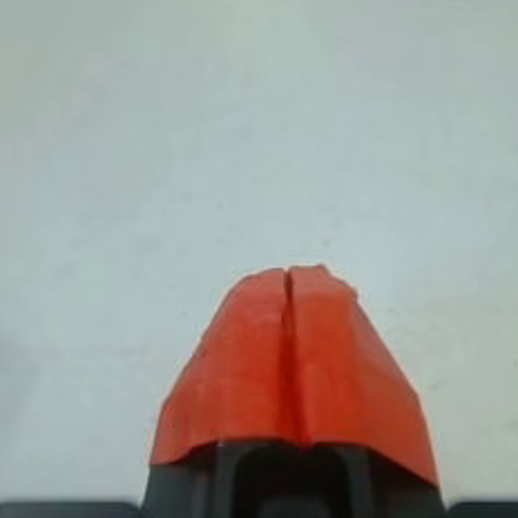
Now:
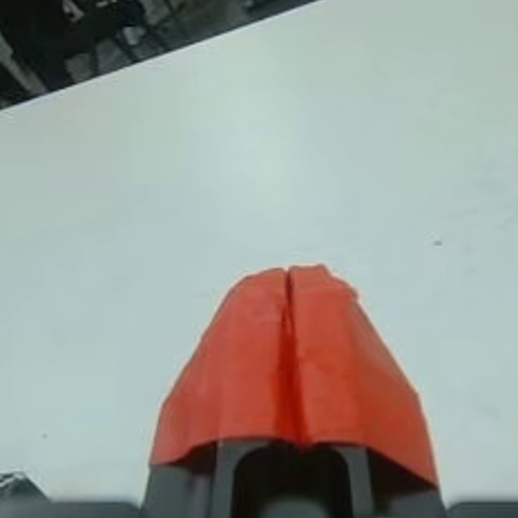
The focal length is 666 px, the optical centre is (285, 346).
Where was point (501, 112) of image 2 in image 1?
out of view
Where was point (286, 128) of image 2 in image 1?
out of view
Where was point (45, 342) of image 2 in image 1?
out of view
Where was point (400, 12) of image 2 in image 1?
out of view
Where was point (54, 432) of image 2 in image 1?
out of view
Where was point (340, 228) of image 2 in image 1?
out of view
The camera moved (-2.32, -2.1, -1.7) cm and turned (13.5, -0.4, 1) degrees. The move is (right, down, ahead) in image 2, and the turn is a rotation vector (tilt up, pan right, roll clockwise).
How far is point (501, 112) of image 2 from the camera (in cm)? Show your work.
In image 1: out of view, so can't triangulate
Depth by eye ~ 33.3 cm
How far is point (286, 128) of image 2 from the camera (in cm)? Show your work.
In image 1: out of view, so can't triangulate
Depth by eye ~ 41.4 cm
